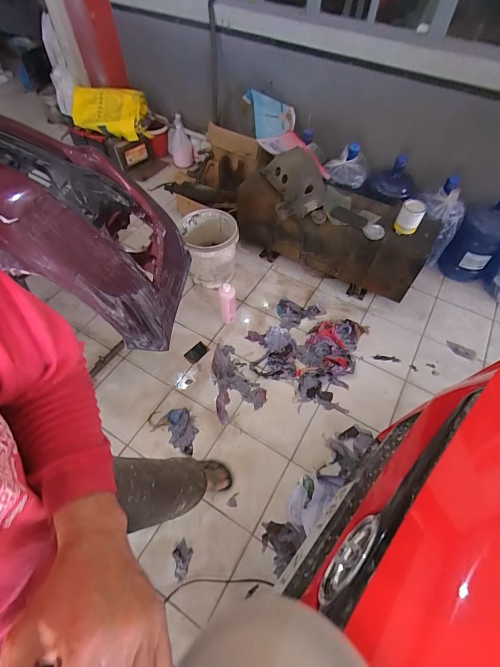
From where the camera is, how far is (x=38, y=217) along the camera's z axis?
904mm

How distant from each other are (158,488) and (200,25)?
231.6 cm

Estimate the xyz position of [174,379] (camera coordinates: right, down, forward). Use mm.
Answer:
(-337, 206, 1443)

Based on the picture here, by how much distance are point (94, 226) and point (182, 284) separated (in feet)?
1.156

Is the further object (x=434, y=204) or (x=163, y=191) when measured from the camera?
(x=163, y=191)

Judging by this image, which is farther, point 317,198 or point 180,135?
point 180,135

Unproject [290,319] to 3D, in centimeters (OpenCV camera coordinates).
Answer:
(20.7, -7.1, 166.3)

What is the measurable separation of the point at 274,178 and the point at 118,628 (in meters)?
1.734

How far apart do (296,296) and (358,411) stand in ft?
2.220

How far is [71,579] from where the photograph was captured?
0.248 metres

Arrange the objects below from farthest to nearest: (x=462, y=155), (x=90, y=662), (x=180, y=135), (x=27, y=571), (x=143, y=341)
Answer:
(x=180, y=135), (x=462, y=155), (x=143, y=341), (x=27, y=571), (x=90, y=662)

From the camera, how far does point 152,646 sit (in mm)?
241

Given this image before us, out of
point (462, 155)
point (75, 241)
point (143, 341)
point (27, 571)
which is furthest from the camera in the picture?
point (462, 155)

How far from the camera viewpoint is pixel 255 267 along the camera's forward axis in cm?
187.3

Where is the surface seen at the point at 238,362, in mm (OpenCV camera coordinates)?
(-53, 136, 1511)

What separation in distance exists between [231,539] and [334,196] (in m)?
1.544

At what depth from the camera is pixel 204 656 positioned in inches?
12.80

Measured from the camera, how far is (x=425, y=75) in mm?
1418

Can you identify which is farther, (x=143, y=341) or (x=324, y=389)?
(x=324, y=389)

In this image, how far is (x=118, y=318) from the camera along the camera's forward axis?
3.398 feet

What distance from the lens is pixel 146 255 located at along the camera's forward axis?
111.3cm

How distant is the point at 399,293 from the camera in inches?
64.46

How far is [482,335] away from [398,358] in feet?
1.655
